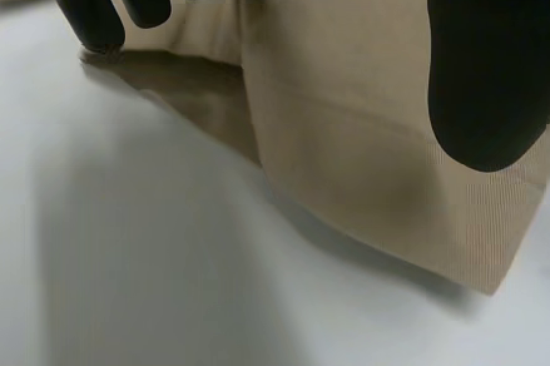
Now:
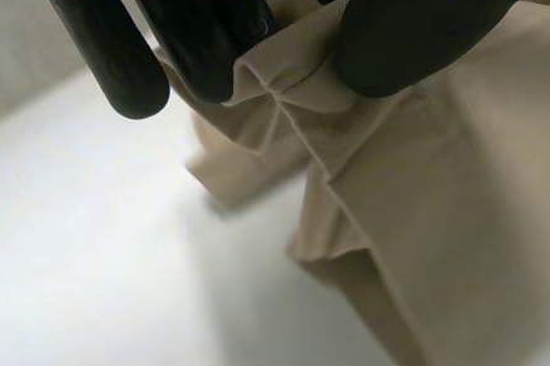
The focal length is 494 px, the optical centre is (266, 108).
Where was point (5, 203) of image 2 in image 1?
out of view
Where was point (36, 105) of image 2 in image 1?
out of view
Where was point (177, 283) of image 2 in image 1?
out of view
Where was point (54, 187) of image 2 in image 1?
out of view
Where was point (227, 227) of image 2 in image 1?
out of view
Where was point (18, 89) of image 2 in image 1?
out of view
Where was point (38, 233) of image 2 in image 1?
out of view
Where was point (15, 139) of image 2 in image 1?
out of view
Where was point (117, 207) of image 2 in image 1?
out of view
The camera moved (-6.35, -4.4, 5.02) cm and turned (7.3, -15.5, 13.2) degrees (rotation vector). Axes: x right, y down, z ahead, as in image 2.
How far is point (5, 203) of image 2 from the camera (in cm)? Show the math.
Same point in image 1: out of view, so can't triangulate
Depth by eye ≈ 44.4 cm
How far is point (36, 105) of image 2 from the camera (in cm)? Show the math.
Same point in image 1: out of view, so can't triangulate
Depth by eye ≈ 67.4 cm
